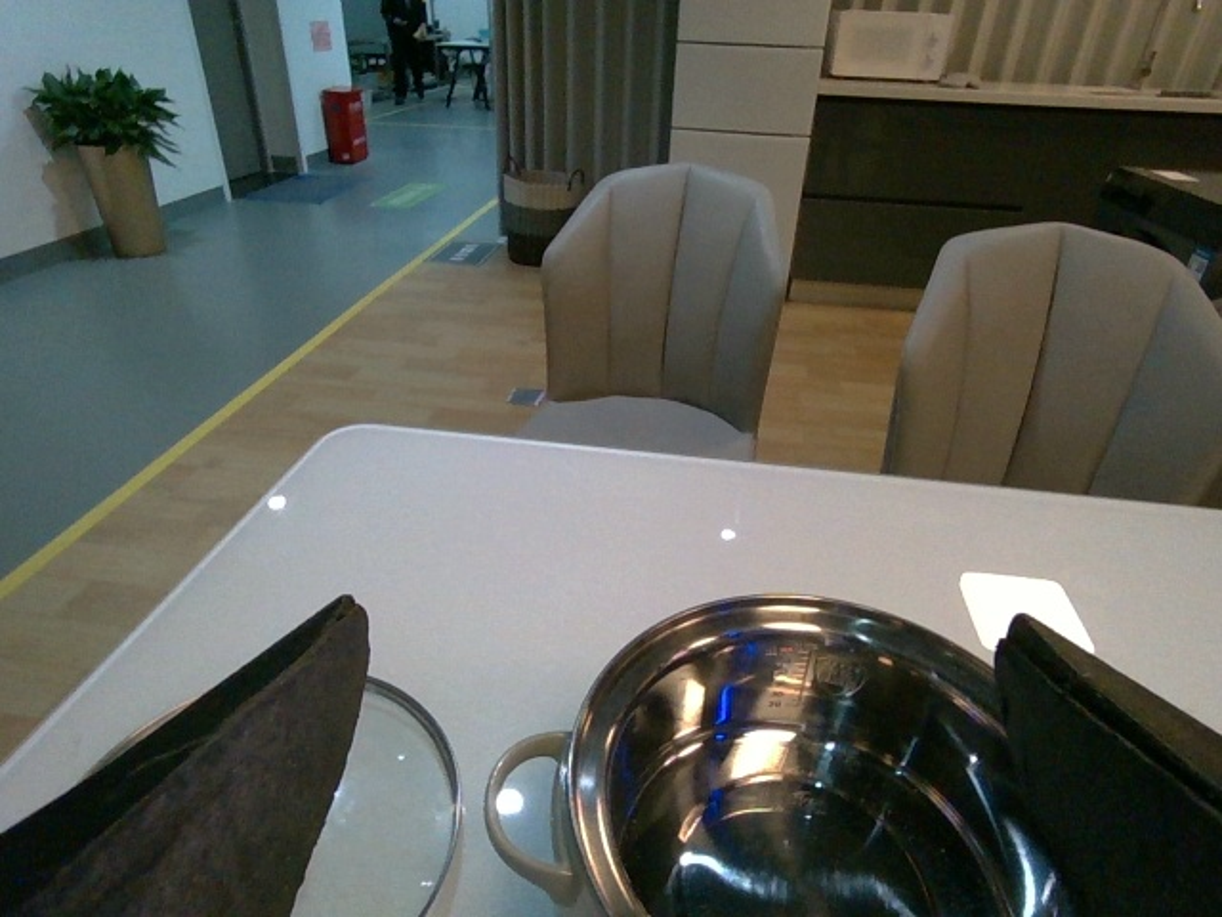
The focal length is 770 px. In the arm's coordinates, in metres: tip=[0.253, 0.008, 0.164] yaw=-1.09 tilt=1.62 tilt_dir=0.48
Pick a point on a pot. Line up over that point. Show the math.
Pot: pixel (821, 767)
Spot straight below the gripper: below the picture
Offset right in the picture: about 0.119 m
Offset up in the picture: about 0.221 m
Picture right, in the arm's axes = (cos(yaw), sin(yaw)) = (cos(-1.09), sin(-1.09)) = (0.462, -0.887)
Picture up, in the arm's axes = (-sin(yaw), cos(yaw)) = (0.887, 0.462)
Move = offset right * picture right + offset up * picture up = 0.119 * (0.462, -0.887) + 0.221 * (0.887, 0.462) = (0.251, -0.003) m
Target = tip + move = (0.253, 0.008) + (0.251, -0.003) = (0.504, 0.005) m
Distance to move = sqrt(0.251^2 + (-0.003)^2) = 0.251 m
Lined up before the move (within 0.02 m)? 0.251 >= 0.02, so no
